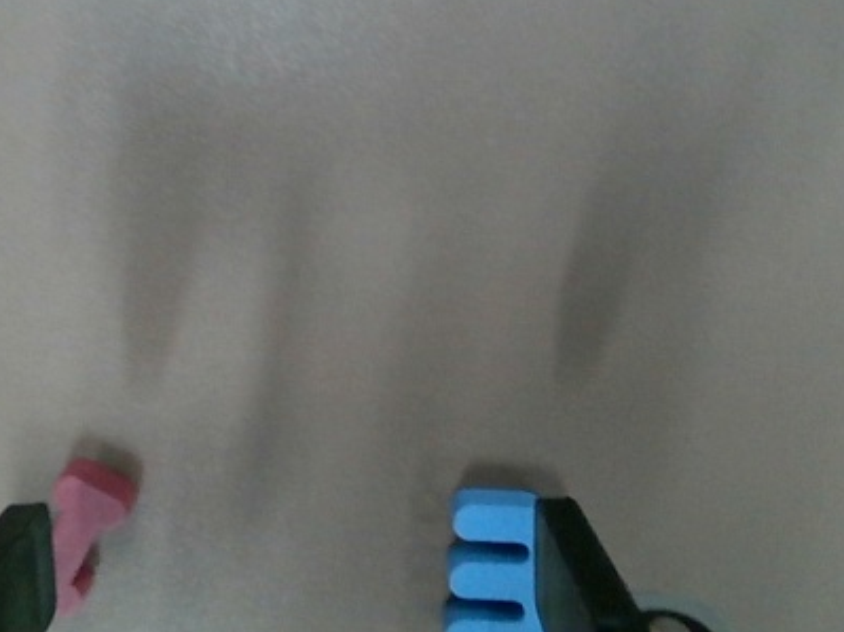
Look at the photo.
Q1. Robot, how far are your fingertips from the red letter @ (92, 518)?
A1. Around 4.8 cm, I'd say.

